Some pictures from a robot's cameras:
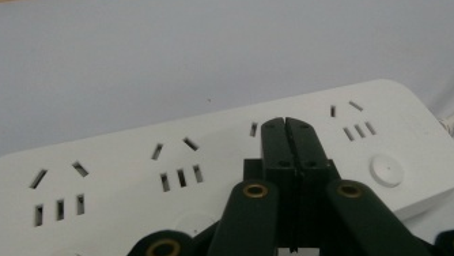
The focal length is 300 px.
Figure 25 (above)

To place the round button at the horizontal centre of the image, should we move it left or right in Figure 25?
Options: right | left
left
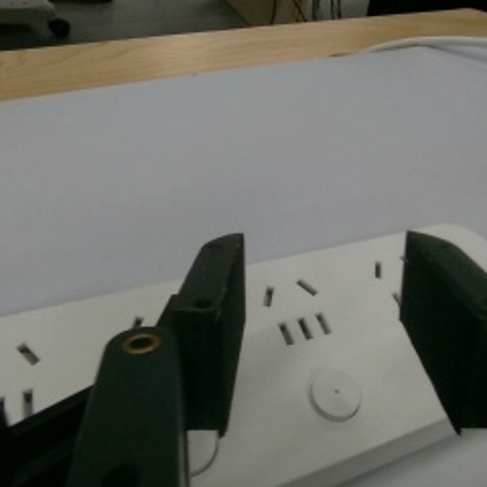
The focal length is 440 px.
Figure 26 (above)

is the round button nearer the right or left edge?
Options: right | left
right
